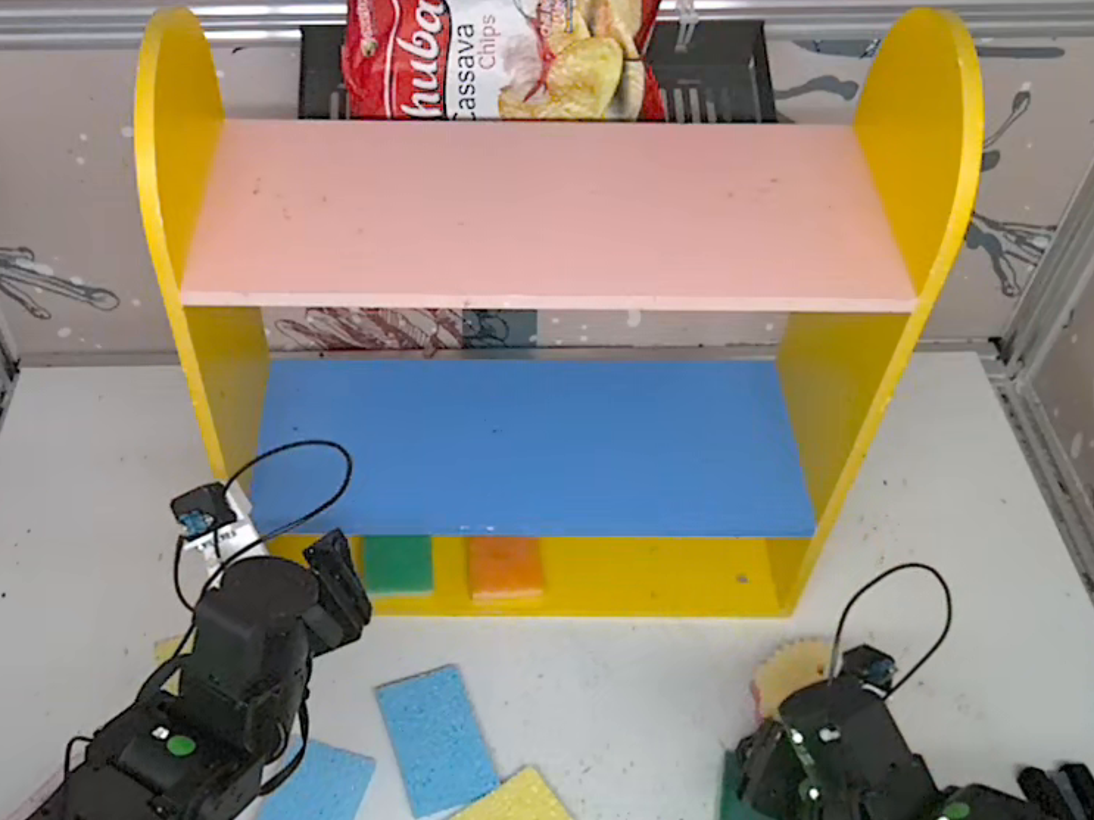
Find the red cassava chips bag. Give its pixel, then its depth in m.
(423, 46), 0.884 m
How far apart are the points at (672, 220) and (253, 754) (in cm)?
45.5
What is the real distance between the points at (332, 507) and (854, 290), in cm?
37.8
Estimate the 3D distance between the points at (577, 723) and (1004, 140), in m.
0.718
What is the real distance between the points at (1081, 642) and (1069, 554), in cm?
10.4
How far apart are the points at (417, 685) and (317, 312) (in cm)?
47.9
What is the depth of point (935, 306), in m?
0.707
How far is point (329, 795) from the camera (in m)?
0.894
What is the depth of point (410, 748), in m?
0.921
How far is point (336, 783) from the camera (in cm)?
90.1
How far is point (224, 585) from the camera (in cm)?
61.9
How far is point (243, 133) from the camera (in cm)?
82.7
